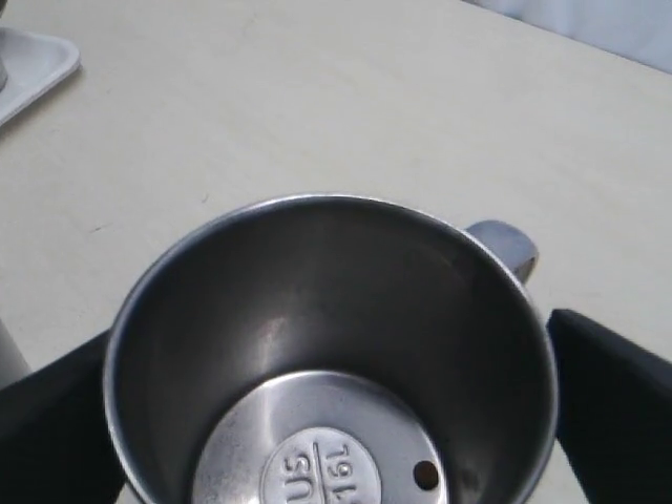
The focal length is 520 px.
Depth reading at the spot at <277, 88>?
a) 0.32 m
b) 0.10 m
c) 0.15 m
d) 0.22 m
a
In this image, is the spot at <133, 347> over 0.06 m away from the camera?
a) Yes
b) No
a
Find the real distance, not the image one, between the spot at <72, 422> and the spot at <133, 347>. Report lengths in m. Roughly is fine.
0.02 m
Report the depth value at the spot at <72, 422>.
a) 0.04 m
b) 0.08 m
b
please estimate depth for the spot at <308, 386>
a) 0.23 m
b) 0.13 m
b
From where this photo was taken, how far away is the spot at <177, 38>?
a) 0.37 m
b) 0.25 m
a
